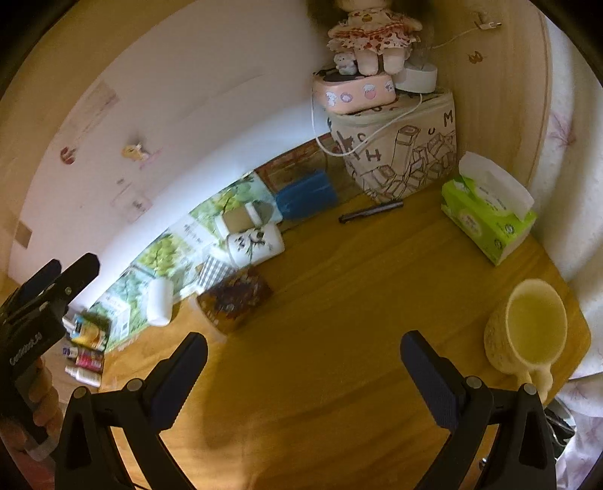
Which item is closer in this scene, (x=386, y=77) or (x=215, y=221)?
(x=386, y=77)

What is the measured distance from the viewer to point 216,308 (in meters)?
0.31

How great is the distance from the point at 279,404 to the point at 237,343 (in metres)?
0.12

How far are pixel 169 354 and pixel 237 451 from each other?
246mm

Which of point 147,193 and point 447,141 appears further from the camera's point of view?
point 147,193

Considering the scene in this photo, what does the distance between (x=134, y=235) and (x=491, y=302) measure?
0.65 m

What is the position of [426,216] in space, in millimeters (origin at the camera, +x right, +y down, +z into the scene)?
(197, -80, 338)

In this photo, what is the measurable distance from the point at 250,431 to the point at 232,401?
0.06 metres

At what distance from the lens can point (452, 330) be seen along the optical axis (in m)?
0.25

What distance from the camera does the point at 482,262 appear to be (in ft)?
0.88

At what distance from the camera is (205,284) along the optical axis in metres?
0.37

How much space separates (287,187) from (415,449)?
0.45 meters

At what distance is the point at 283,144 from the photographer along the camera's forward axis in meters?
0.38

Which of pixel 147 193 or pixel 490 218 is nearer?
pixel 490 218

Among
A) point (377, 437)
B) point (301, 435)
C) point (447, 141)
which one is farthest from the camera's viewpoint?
point (447, 141)

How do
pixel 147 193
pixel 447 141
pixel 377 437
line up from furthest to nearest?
pixel 147 193
pixel 447 141
pixel 377 437

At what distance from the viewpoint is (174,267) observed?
0.51 m

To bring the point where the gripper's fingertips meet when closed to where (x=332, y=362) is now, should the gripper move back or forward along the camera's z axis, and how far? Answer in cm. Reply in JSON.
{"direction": "forward", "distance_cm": 15.8}

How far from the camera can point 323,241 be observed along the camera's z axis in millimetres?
391

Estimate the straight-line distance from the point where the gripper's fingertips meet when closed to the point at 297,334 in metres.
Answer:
0.21

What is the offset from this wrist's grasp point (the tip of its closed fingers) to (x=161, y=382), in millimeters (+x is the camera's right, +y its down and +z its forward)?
(-55, 7, -61)

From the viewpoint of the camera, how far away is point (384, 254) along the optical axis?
0.34 meters

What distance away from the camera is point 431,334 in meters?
0.26

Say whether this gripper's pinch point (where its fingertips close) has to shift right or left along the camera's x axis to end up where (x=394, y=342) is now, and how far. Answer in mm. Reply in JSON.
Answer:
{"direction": "right", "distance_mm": 112}

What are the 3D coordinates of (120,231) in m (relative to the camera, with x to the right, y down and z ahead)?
(-0.396, -0.072, 0.379)

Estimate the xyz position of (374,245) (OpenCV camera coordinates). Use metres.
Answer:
(0.107, -0.031, 0.350)

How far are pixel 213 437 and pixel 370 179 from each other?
490 millimetres
